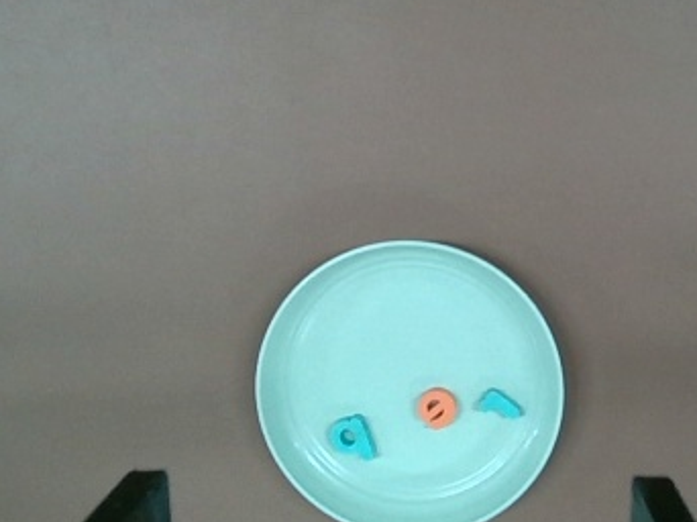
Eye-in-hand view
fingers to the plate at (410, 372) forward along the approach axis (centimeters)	35
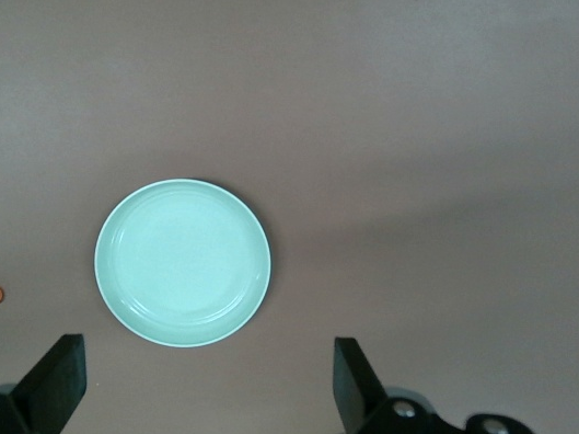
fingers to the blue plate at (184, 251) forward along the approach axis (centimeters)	33
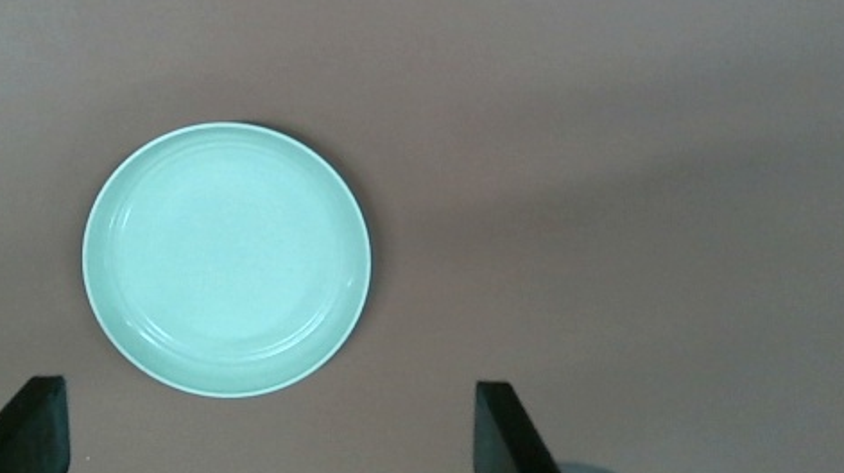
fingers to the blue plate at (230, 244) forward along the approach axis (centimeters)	33
